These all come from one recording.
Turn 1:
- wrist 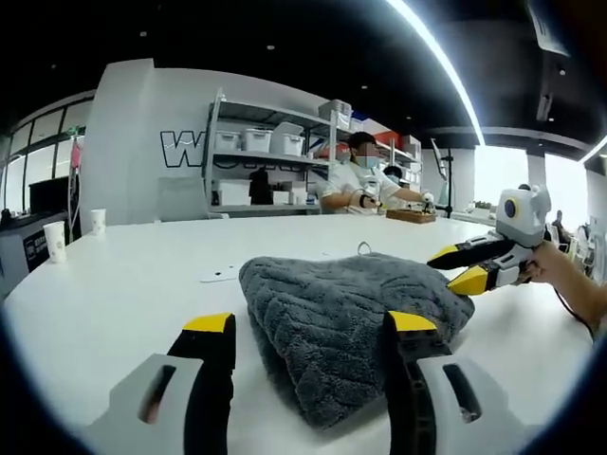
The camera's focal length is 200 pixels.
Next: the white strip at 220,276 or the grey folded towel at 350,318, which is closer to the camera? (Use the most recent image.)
The grey folded towel
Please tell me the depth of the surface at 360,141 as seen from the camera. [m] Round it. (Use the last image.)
1.4 m
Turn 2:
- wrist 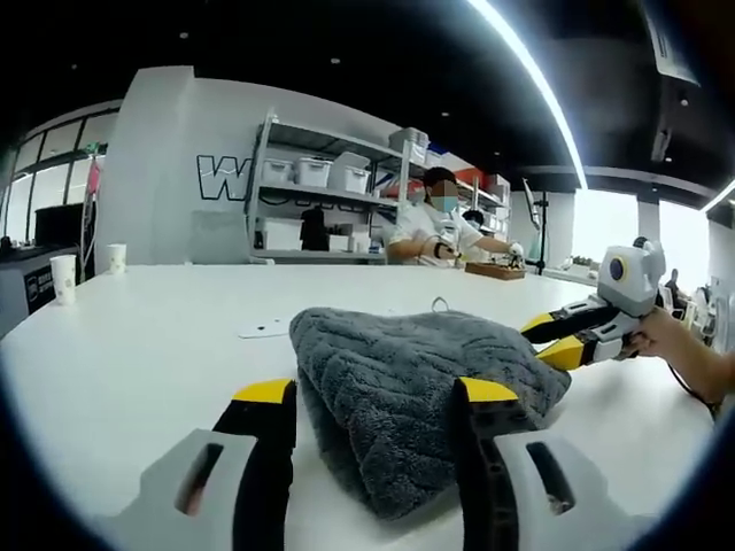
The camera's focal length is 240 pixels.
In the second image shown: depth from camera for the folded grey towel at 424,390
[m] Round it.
0.1 m
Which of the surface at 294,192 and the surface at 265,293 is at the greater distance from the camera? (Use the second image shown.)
The surface at 294,192
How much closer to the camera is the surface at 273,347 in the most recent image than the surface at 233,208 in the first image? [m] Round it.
1.7 m
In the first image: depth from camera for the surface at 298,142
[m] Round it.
2.2 m
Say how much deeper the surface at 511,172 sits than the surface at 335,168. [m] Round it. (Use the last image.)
2.1 m
